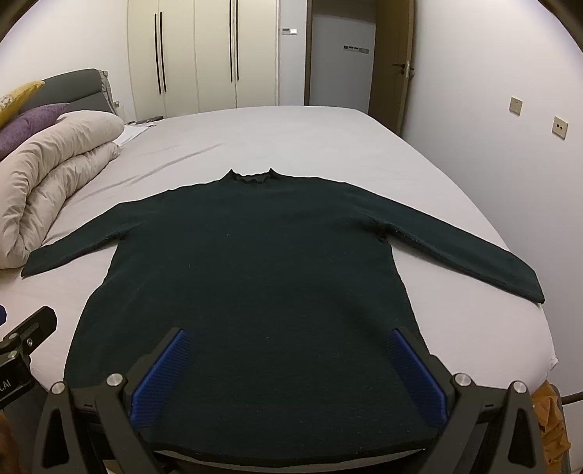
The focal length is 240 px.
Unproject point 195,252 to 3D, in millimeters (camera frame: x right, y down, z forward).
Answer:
(-148, 22, 347)

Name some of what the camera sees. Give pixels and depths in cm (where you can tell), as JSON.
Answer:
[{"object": "wall", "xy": [502, 105]}, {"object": "dark green long-sleeved sweater", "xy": [256, 269], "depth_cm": 31.8}, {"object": "rolled beige duvet", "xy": [41, 176]}, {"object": "bed", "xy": [463, 332], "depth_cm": 23.1}]

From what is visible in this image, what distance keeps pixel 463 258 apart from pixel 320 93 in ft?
11.759

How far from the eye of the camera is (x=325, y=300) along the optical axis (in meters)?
0.278

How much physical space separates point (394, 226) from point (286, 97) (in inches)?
111.16

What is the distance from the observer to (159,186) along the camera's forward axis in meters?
0.555

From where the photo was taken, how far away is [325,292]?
0.938 ft

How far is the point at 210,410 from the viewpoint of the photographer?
0.170 m

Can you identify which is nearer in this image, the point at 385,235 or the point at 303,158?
the point at 385,235

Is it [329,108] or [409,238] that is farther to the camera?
[329,108]

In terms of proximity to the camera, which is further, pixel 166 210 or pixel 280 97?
pixel 280 97

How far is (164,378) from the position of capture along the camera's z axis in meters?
0.076

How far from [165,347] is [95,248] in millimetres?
441

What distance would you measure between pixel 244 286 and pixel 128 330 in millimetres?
166

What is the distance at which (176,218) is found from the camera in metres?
0.418

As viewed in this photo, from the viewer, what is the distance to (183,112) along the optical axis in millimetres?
2193

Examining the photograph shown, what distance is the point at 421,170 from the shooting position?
2.049ft

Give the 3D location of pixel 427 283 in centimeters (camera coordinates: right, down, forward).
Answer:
(19.4, 6.3, 29.7)
